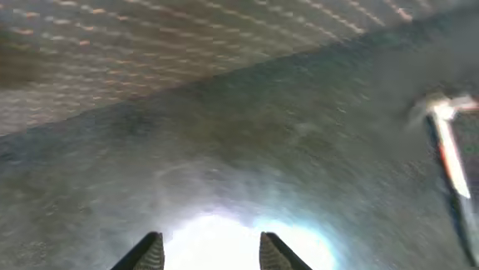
> How far ahead of the fingertips, in the direction they point, is the hammer seen at (446, 146)?
18.3 cm
> quick check: the hammer seen at (446, 146) left or right of the tool tip
right
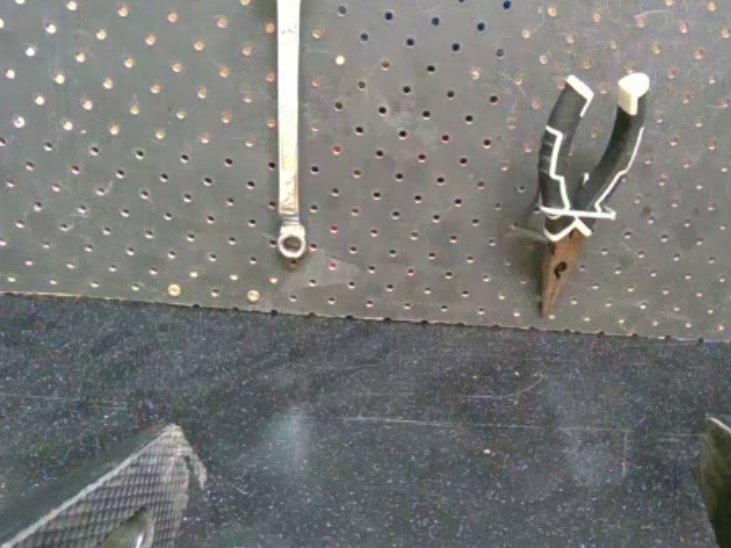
> How far ahead of the fingertips, in the direction they point, is the wrench seen at (290, 110)?
23.5 cm
> quick check: the wrench seen at (290, 110) left or right of the tool tip
left
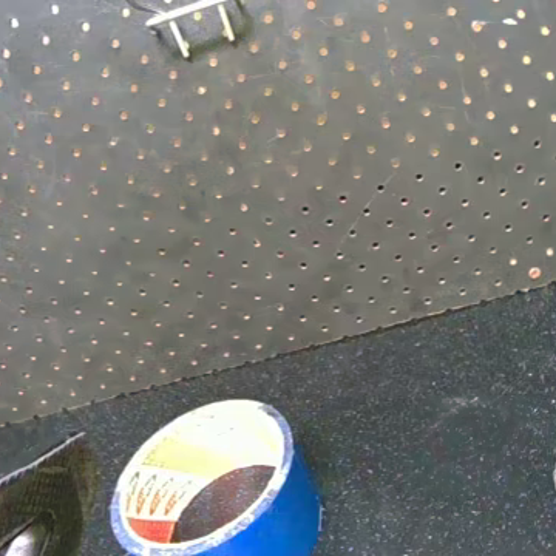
> How far ahead of the fingertips, in the direction they point, is the blue tape roll seen at (215, 487)?
12.7 cm
> quick check: the blue tape roll seen at (215, 487) left or right of the tool tip
left
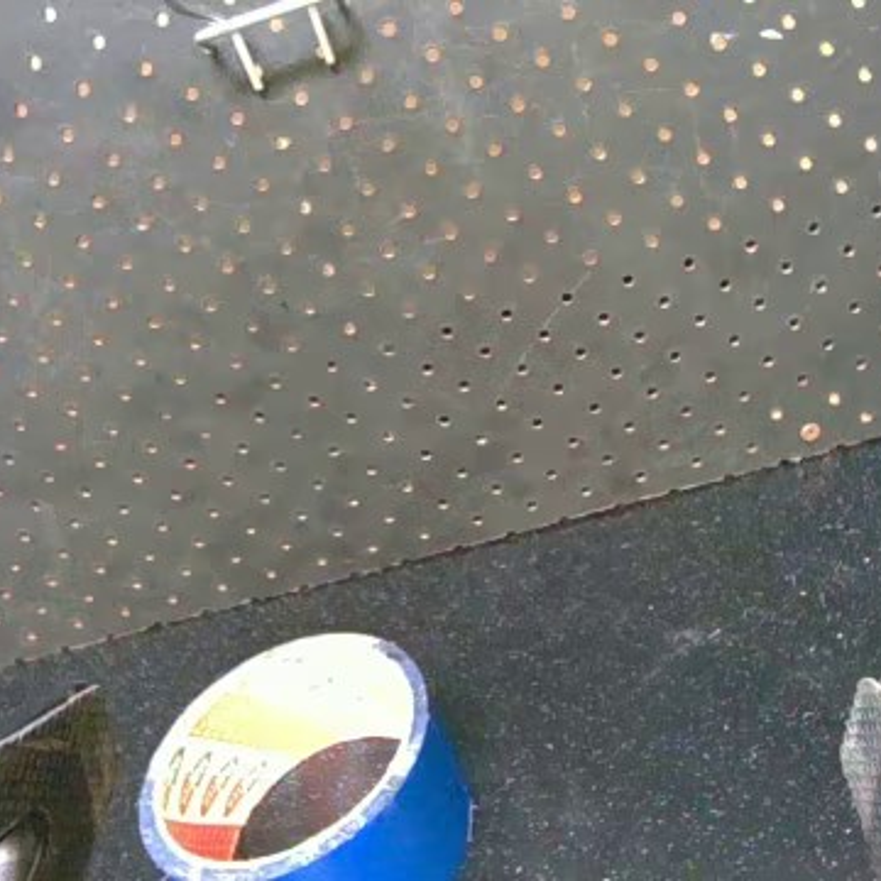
> How far ahead of the fingertips, in the direction they point, is the blue tape roll seen at (302, 789)?
12.0 cm
> quick check: the blue tape roll seen at (302, 789) left or right of the tool tip
left
